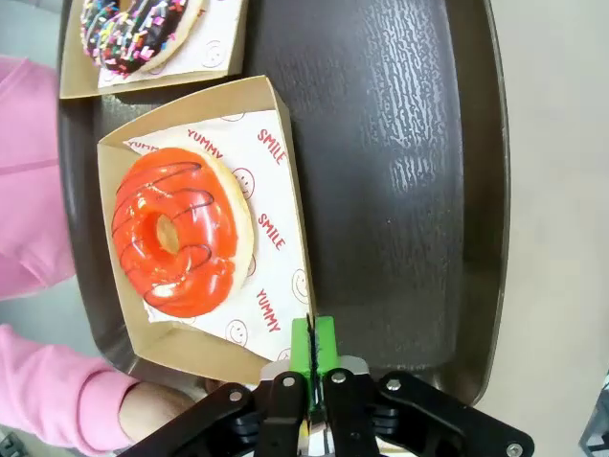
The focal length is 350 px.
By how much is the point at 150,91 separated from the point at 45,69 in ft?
1.278

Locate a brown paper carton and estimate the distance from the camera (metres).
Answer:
(276, 191), 0.169 metres

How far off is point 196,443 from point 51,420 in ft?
0.790

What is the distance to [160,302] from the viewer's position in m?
0.176

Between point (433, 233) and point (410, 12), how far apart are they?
12.1 centimetres

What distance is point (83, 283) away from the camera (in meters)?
0.222

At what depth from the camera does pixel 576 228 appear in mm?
324

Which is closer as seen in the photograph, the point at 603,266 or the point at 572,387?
the point at 603,266

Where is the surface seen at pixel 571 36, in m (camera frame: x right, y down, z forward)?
(0.320, -0.232, 0.278)

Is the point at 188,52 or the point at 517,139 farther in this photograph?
the point at 517,139

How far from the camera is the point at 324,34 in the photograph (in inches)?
6.63

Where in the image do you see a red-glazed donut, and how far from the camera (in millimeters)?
(175, 229), 165 millimeters

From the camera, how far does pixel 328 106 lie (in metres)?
0.177

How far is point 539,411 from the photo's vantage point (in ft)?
1.222

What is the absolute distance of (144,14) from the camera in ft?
0.489

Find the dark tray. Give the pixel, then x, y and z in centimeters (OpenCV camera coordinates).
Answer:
(400, 143), at (5.0, -4.5, 17.3)

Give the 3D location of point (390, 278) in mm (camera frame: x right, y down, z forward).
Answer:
(48, 28, 191)

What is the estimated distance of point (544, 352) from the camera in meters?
0.358

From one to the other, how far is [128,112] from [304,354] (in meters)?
0.194
